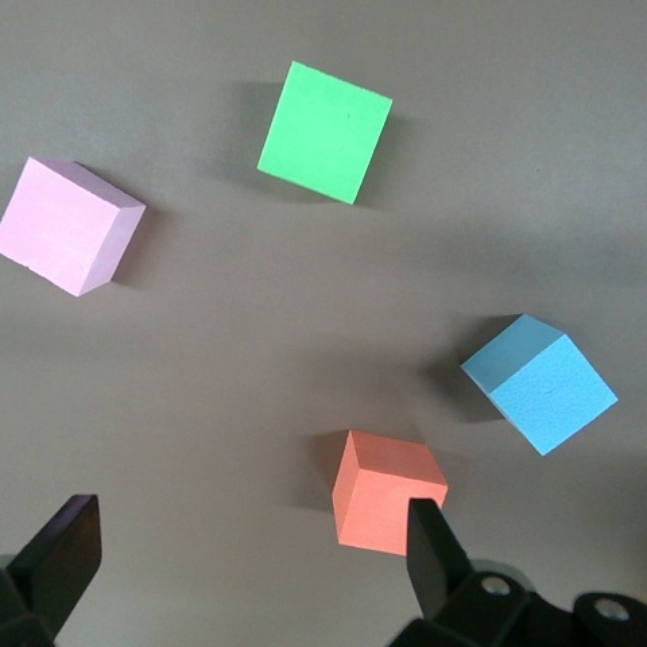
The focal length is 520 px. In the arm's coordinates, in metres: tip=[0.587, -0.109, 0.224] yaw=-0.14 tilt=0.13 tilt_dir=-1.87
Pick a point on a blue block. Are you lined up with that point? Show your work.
Blue block: pixel (531, 371)
Going straight down, the gripper lands at: (278, 345)
Gap right in the image ≈ 0.161 m
Gap up in the image ≈ -0.004 m
Image right, in the arm's axes = (cos(yaw), sin(yaw)) = (cos(-0.14), sin(-0.14)) = (0.990, -0.140)
Image up, in the arm's axes = (-sin(yaw), cos(yaw)) = (0.140, 0.990)
Move = gap right × image right + gap up × image up = 0.161 × (0.990, -0.140) + (-0.004) × (0.140, 0.990) = (0.159, -0.027) m
Goal = tip + move = (0.587, -0.109) + (0.159, -0.027) = (0.746, -0.136) m
Distance to move = √(0.159² + (-0.027)²) = 0.161 m
Lined up (within 0.02 m)? 0.161 ≥ 0.02, so no
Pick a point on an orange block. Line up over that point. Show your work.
Orange block: pixel (384, 472)
Going straight down, the gripper lands at: (278, 345)
Gap right in the image ≈ 0.072 m
Gap up in the image ≈ -0.075 m
Image right, in the arm's axes = (cos(yaw), sin(yaw)) = (cos(-0.14), sin(-0.14)) = (0.990, -0.140)
Image up, in the arm's axes = (-sin(yaw), cos(yaw)) = (0.140, 0.990)
Move = gap right × image right + gap up × image up = 0.072 × (0.990, -0.140) + (-0.075) × (0.140, 0.990) = (0.061, -0.084) m
Goal = tip + move = (0.587, -0.109) + (0.061, -0.084) = (0.648, -0.193) m
Distance to move = √(0.061² + (-0.084)²) = 0.104 m
Lined up before the move (within 0.02 m)? 0.104 ≥ 0.02, so no
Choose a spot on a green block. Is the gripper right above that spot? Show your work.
Green block: pixel (328, 121)
Going straight down, the gripper lands at: (278, 345)
Gap right in the image ≈ 0.033 m
Gap up in the image ≈ 0.147 m
Image right, in the arm's axes = (cos(yaw), sin(yaw)) = (cos(-0.14), sin(-0.14)) = (0.990, -0.140)
Image up, in the arm's axes = (-sin(yaw), cos(yaw)) = (0.140, 0.990)
Move = gap right × image right + gap up × image up = 0.033 × (0.990, -0.140) + 0.147 × (0.140, 0.990) = (0.053, 0.141) m
Goal = tip + move = (0.587, -0.109) + (0.053, 0.141) = (0.640, 0.032) m
Distance to move = √(0.053² + 0.141²) = 0.151 m
Lined up (within 0.02 m)? 0.151 ≥ 0.02, so no
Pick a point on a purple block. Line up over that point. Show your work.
Purple block: pixel (68, 225)
Going straight down, the gripper lands at: (278, 345)
Gap right in the image ≈ -0.124 m
Gap up in the image ≈ 0.092 m
Image right, in the arm's axes = (cos(yaw), sin(yaw)) = (cos(-0.14), sin(-0.14)) = (0.990, -0.140)
Image up, in the arm's axes = (-sin(yaw), cos(yaw)) = (0.140, 0.990)
Move = gap right × image right + gap up × image up = -0.124 × (0.990, -0.140) + 0.092 × (0.140, 0.990) = (-0.110, 0.108) m
Goal = tip + move = (0.587, -0.109) + (-0.110, 0.108) = (0.477, -0.001) m
Distance to move = √((-0.110)² + 0.108²) = 0.154 m
Lined up before the move (within 0.02 m)? 0.154 ≥ 0.02, so no
